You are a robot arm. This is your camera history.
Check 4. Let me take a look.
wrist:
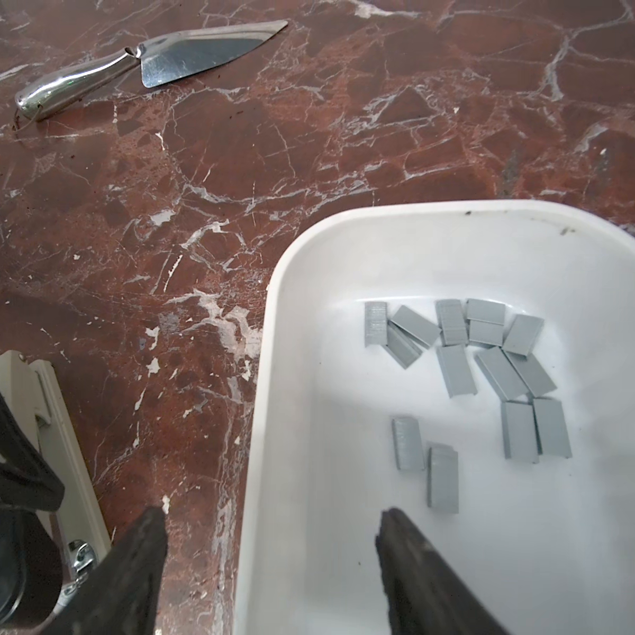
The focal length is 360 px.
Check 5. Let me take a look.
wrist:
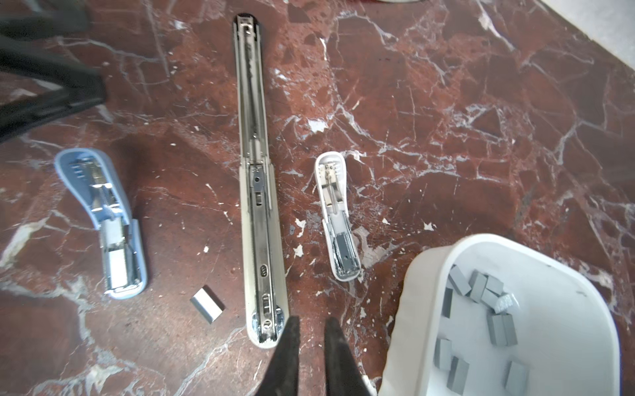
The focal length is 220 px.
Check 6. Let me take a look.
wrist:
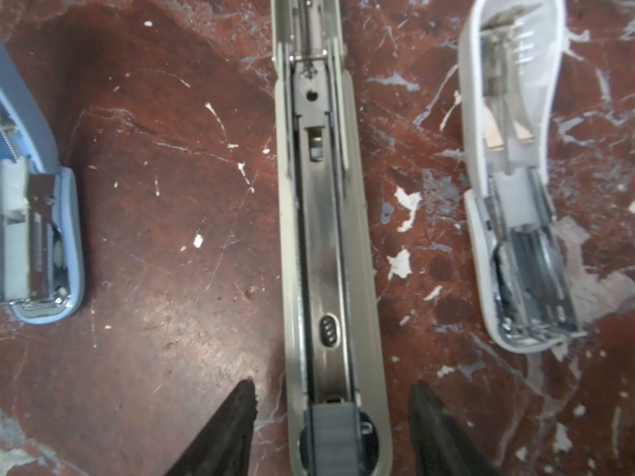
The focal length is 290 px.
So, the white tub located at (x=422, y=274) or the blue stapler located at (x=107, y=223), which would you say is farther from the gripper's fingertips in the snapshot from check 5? blue stapler
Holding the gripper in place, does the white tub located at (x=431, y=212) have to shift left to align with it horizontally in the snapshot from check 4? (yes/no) yes
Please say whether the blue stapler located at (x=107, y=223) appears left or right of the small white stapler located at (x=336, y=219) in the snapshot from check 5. left
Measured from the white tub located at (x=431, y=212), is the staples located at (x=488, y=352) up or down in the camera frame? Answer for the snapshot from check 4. down
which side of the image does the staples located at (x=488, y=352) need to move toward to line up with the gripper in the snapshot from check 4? left
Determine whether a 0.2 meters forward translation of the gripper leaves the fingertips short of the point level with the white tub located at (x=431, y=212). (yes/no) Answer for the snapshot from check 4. no
